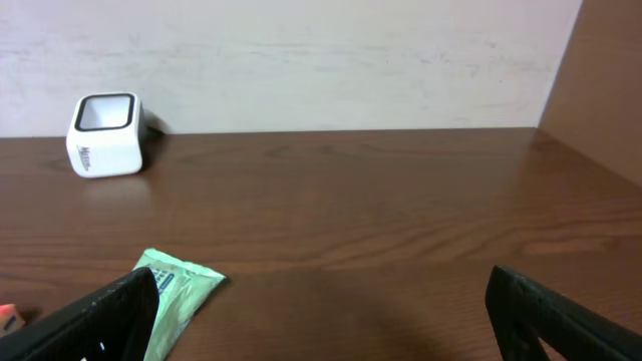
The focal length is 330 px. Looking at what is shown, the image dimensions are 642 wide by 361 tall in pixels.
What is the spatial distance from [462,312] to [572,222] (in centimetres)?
22.4

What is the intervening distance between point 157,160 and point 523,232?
19.84 inches

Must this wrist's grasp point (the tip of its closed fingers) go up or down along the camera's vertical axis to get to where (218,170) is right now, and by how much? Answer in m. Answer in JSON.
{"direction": "up", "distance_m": 0.047}

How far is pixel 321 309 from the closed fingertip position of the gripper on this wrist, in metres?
0.199

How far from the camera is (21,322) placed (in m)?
0.255

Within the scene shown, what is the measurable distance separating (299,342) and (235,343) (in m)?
0.050

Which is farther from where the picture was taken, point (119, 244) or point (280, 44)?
point (280, 44)

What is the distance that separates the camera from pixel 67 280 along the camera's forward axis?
0.979 feet

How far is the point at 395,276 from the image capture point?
1.025 ft

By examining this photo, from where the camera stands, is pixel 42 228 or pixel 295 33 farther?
pixel 295 33

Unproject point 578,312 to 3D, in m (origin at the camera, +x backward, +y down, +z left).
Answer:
(-0.064, 0.027, -0.052)

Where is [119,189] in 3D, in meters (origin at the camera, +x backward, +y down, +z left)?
(-0.428, 0.013, 0.262)

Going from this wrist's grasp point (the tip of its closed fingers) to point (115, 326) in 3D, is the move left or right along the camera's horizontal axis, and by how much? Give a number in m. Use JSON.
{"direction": "left", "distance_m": 0.045}

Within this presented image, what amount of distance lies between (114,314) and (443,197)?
417 mm

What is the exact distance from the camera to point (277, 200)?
1.365 feet

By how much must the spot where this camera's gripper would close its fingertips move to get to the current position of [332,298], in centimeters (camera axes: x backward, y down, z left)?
(-19.4, 7.1, -1.3)

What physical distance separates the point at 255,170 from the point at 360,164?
0.522 feet

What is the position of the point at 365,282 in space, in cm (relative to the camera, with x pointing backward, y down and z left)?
(-30.5, 9.7, -4.5)

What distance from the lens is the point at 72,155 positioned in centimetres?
42.2

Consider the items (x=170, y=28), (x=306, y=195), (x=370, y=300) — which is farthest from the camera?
(x=170, y=28)

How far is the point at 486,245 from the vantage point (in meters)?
0.352

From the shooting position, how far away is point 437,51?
1.816 ft

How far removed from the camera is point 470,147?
0.561 metres

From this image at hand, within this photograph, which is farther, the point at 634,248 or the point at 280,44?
the point at 280,44

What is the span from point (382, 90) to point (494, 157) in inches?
8.59

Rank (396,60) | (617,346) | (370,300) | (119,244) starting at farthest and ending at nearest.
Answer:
(396,60) → (119,244) → (370,300) → (617,346)

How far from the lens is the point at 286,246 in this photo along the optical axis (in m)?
0.344
